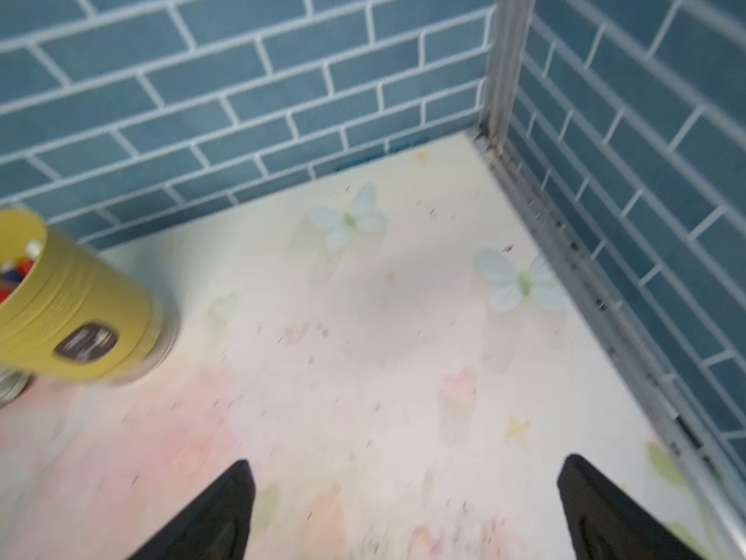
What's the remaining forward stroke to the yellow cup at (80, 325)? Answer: 17.1 cm.
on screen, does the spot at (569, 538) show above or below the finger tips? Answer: Below.
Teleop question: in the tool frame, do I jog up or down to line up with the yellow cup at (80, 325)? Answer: Down.
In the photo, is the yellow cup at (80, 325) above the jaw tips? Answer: Yes.
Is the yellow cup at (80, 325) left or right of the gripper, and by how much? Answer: 28.7 cm left.
